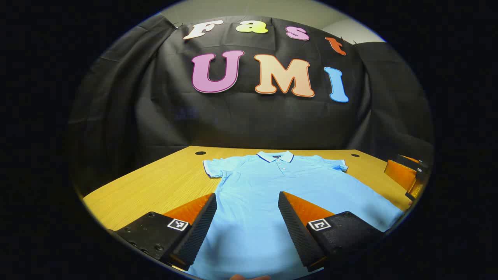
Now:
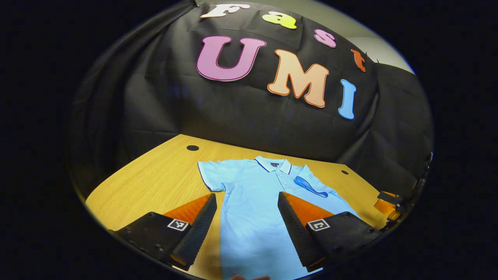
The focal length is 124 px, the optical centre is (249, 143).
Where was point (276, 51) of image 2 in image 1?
[255, 57]
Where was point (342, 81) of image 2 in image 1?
[325, 68]
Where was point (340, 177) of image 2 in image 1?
[349, 159]
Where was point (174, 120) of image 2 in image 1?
[182, 133]
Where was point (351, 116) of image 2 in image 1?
[345, 99]
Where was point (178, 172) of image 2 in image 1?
[186, 168]
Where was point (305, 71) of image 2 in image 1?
[286, 68]
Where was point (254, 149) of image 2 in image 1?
[259, 148]
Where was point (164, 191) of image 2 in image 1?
[171, 180]
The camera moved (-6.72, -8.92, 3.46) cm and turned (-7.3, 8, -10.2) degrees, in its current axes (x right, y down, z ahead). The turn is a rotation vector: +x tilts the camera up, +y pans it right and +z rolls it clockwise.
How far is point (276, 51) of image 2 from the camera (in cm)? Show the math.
Match in image 1: (255, 57)
Lens distortion: too large to triangulate
Estimated depth ≈ 43.5 cm
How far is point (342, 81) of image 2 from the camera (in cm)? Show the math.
Match in image 1: (325, 68)
Lens distortion: too large to triangulate
Estimated depth ≈ 48.5 cm
